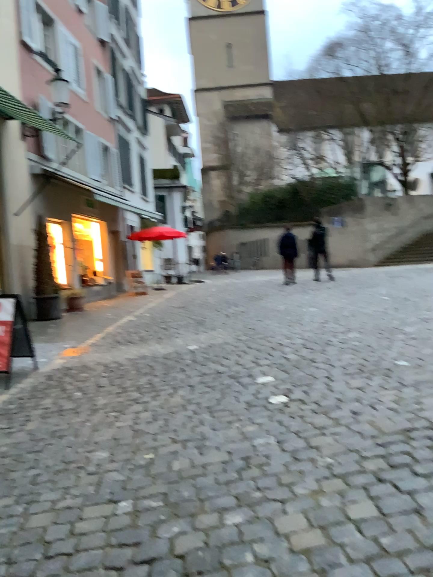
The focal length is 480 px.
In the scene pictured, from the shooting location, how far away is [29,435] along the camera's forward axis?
3.68 meters

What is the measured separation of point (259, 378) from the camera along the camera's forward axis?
14.1 feet

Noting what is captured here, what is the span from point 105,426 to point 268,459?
1.47 m

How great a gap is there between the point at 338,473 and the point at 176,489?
2.88 feet

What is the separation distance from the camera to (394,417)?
311cm

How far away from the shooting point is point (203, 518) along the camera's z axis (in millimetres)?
2301

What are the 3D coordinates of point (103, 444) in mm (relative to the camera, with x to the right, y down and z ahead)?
(-783, 1135, 3346)

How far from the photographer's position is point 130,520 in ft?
7.79

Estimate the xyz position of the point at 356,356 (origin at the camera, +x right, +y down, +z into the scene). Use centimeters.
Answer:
(134, 71, 455)

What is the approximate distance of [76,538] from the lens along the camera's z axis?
2287mm

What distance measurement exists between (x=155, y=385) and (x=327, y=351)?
1.76 metres

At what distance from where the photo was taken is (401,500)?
2.22 m

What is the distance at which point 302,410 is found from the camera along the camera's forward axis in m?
3.44

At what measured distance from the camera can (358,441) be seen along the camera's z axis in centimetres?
285

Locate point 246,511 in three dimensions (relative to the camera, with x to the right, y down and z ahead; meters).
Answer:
(0.15, 1.11, 2.30)
